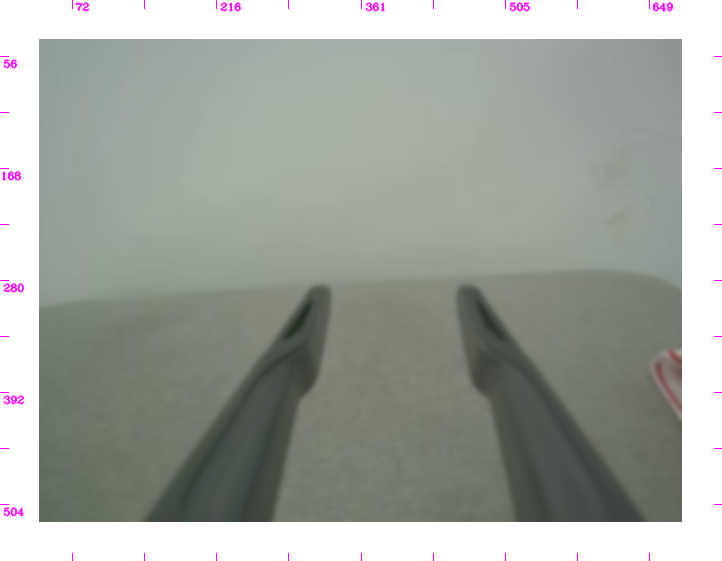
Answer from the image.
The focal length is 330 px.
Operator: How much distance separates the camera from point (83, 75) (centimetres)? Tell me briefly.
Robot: The depth is 60.2 cm.
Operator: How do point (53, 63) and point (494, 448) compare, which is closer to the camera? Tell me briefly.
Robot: The closer one is point (494, 448).
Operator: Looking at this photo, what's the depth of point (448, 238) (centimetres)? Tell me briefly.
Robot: The camera is 61.0 cm from point (448, 238).
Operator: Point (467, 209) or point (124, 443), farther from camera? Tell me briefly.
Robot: Point (467, 209) is farther.
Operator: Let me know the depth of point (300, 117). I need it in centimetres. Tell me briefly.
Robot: About 56.7 cm from the camera.
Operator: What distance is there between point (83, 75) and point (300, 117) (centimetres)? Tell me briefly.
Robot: Looks like 40.8 cm.
